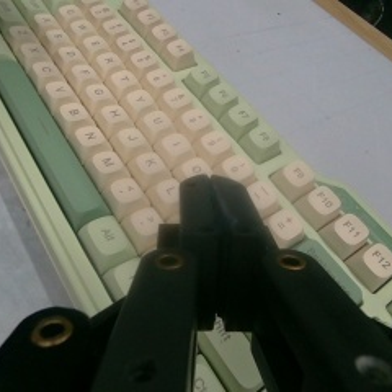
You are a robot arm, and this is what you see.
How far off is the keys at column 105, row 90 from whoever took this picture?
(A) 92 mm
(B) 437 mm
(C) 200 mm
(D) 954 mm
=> C
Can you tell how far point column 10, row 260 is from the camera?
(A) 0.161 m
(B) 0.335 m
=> A
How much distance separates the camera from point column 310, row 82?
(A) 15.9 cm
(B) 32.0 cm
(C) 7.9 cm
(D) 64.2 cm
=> B
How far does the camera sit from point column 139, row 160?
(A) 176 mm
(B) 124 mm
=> A
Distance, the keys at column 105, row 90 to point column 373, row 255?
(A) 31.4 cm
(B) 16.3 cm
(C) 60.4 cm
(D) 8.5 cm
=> B
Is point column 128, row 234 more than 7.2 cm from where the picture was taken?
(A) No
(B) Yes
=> B
